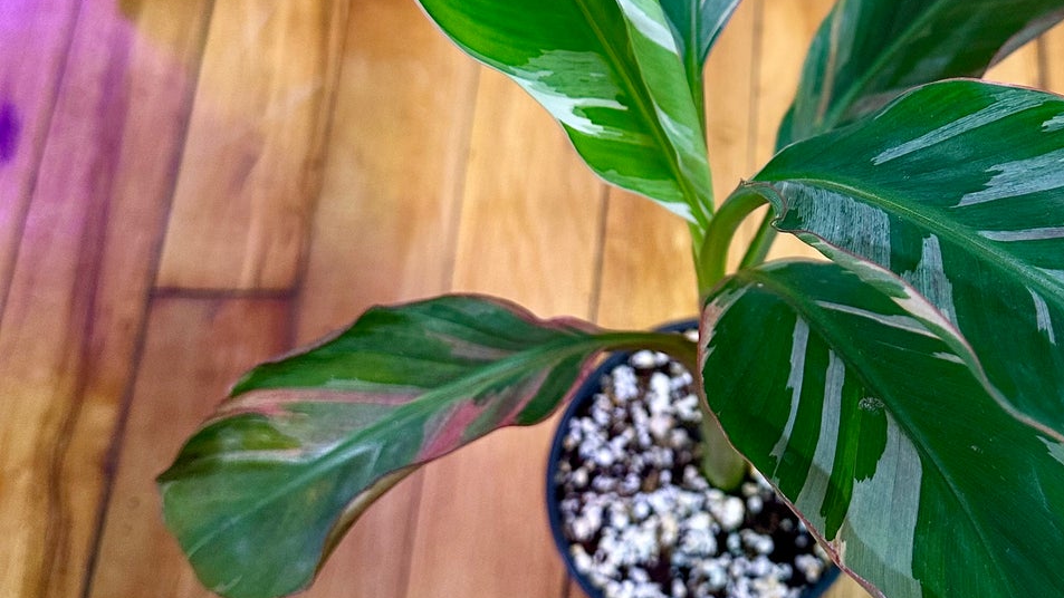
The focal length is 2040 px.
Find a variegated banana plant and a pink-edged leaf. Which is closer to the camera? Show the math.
Variegated banana plant: at (882, 136), depth ≈ 52.3 cm
Pink-edged leaf: at (353, 431), depth ≈ 64.3 cm
Compare the depths: 52.3 < 64.3
Closer: variegated banana plant
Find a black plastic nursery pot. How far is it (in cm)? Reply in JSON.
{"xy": [672, 514], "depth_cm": 80.9}
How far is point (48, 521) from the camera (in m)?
0.864
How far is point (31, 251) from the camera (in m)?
0.927
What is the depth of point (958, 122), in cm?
51.0
